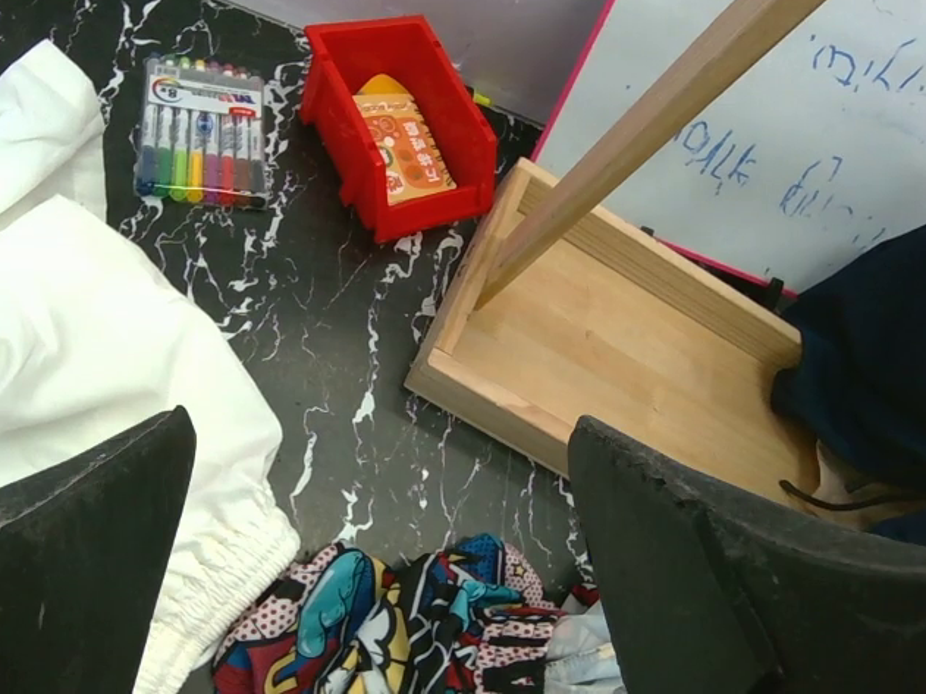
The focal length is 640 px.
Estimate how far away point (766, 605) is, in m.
0.071
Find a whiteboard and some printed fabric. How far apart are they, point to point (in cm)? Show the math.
Whiteboard: at (857, 137), depth ≈ 57.0 cm
Printed fabric: at (438, 624), depth ≈ 38.0 cm
Gap across the image ≈ 53.6 cm
Depth gap = 57.0 - 38.0 = 19.0 cm
Distance = √(gap across the image² + depth gap²) = √(53.6² + 19.0²) = 56.9 cm
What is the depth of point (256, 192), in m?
0.514
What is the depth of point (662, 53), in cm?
54.3
